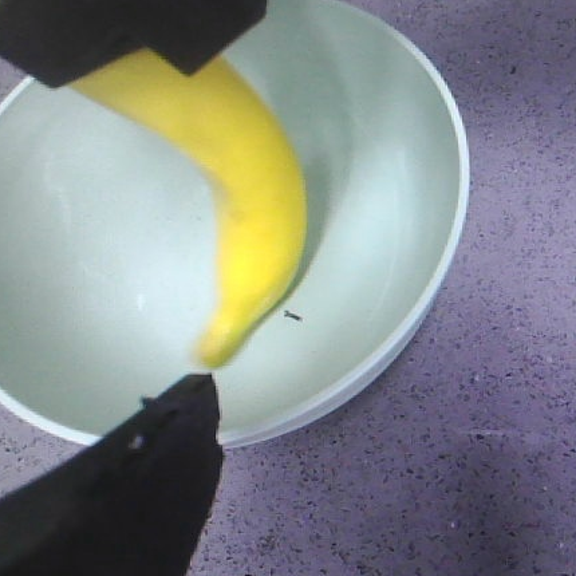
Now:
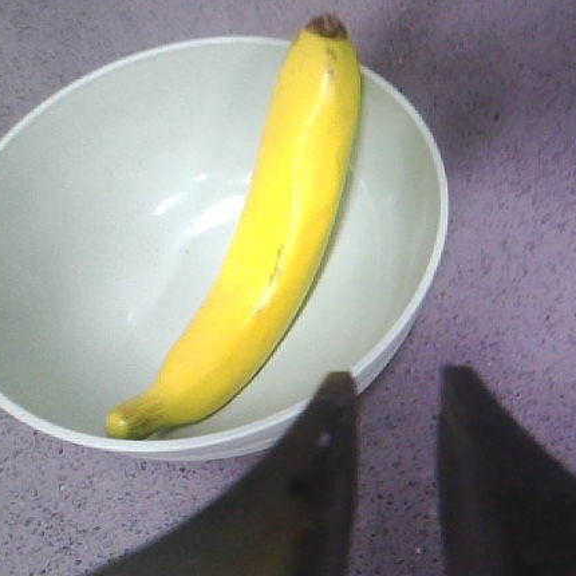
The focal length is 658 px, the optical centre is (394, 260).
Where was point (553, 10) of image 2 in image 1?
out of view
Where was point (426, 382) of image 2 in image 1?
[452, 351]
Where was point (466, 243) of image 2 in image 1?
[488, 204]
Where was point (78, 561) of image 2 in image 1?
hidden
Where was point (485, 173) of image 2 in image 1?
[504, 130]
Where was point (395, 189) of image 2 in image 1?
[411, 149]
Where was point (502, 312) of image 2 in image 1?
[530, 275]
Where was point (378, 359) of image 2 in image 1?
[406, 332]
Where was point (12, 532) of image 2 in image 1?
hidden
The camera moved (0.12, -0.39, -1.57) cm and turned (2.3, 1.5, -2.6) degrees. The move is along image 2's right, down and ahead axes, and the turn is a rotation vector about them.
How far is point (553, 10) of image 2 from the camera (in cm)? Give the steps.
In image 1: out of view, so can't triangulate
Depth ~ 47.1 cm
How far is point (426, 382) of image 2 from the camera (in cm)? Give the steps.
In image 1: (452, 351)
Lens distortion: small
Corrected for the turn = (452, 351) rotated by (-2.3, -1.5, 2.6) degrees = (430, 380)
Shift in x = 430 - 426 = 4 px, too small to triangulate
Depth ~ 31.7 cm
